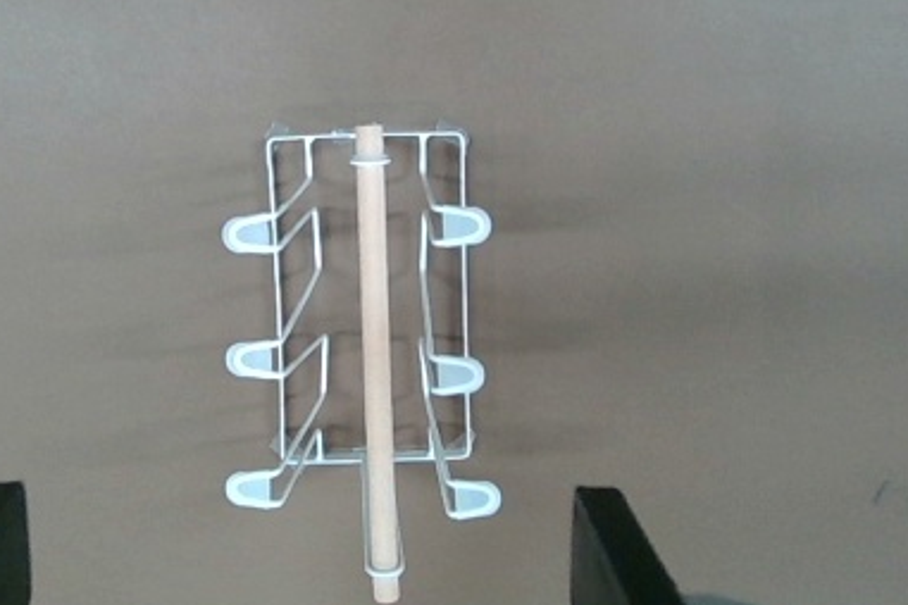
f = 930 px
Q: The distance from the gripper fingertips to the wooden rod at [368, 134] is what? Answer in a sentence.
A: From the end effector fingertips to the wooden rod at [368, 134] it is 11.9 in.
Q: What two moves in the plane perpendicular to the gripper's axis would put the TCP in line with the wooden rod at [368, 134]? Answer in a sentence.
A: Aligning the claw with the wooden rod at [368, 134] in the end effector's frame takes 0.6 in to the right and 2.6 in up.
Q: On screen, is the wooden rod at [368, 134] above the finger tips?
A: Yes.
